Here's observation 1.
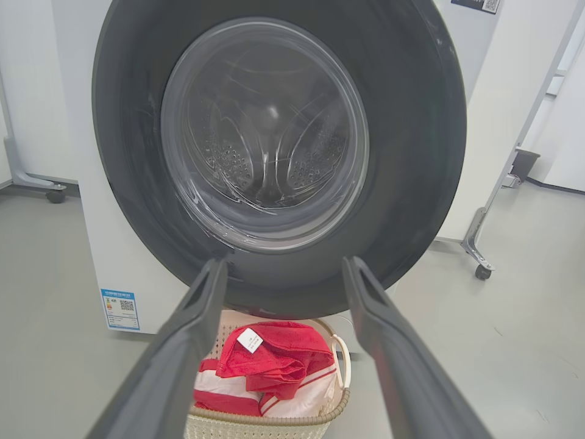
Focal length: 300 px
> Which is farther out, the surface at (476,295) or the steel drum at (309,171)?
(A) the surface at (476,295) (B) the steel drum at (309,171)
A
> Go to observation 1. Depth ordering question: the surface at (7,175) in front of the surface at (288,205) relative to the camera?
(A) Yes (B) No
B
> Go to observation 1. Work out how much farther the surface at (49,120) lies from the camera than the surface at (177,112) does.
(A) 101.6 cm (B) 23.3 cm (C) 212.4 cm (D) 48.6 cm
D
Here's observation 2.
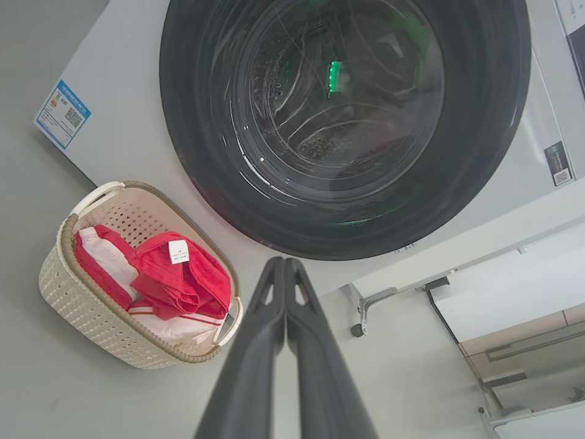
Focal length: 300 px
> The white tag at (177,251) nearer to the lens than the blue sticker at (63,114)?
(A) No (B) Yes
B
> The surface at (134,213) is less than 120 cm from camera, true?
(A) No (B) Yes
B
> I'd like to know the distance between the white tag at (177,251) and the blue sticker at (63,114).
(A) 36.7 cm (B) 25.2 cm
A
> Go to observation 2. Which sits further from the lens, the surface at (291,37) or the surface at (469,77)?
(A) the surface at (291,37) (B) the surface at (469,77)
A
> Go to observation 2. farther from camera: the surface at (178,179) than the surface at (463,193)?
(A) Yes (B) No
A
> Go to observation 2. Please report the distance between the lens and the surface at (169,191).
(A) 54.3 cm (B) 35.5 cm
A
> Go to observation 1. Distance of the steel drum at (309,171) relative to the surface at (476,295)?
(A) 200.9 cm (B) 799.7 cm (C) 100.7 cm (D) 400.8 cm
C
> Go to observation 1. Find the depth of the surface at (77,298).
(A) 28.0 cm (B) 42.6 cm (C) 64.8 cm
C
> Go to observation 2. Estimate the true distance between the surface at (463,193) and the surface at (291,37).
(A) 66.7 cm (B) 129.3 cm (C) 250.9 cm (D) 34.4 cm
D
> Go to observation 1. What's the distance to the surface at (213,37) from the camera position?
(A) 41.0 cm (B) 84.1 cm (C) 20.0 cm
A
